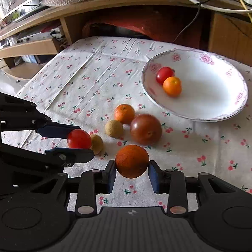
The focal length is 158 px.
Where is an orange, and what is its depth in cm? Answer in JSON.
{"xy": [132, 161], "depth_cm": 13.3}
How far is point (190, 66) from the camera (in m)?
0.286
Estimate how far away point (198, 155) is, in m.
0.195
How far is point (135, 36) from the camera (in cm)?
39.5
